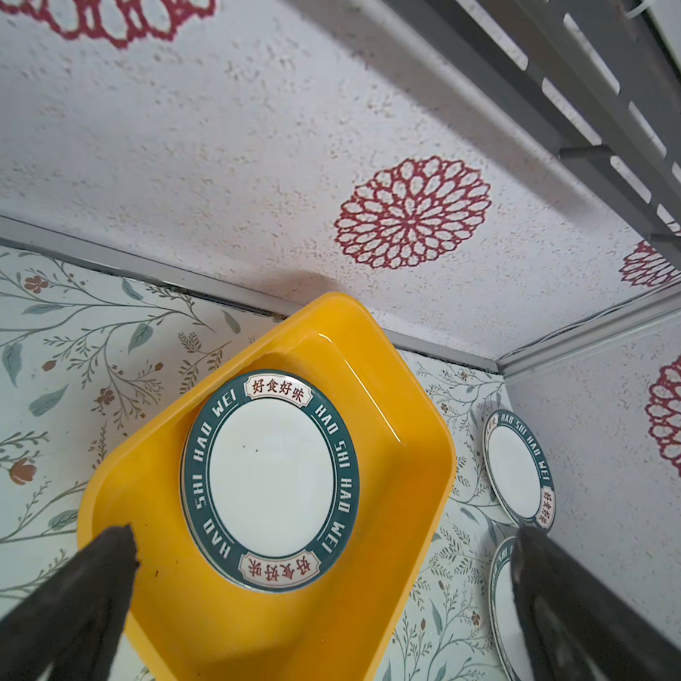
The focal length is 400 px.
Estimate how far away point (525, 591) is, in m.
0.088
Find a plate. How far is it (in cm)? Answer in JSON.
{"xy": [269, 473], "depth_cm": 37.8}
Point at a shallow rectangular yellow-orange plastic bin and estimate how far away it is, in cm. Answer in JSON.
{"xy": [206, 629], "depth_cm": 31.6}
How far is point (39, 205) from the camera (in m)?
0.374
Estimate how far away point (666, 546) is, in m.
0.582
